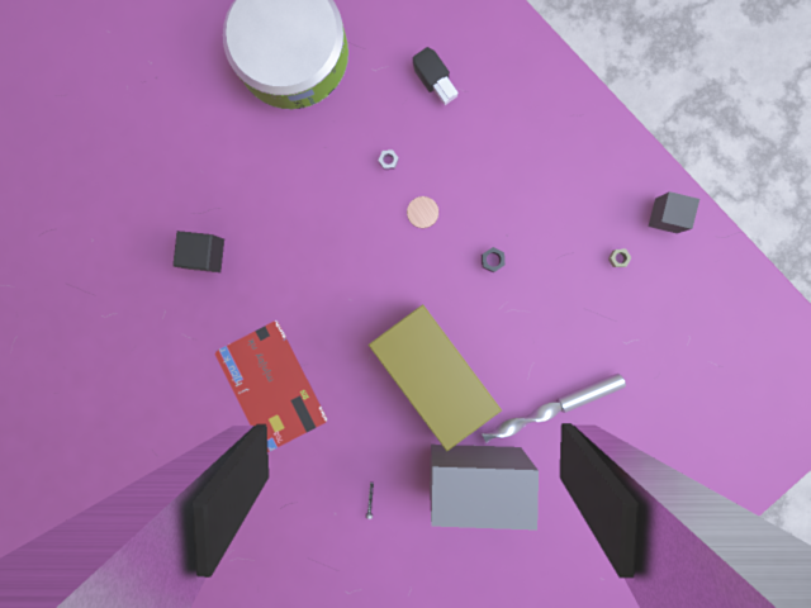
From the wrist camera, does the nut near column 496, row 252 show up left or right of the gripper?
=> right
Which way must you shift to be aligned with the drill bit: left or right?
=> right
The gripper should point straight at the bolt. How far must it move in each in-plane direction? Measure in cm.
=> left 3.1cm and down 15.2cm
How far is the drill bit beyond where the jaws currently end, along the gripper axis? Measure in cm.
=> roughly 25.6cm
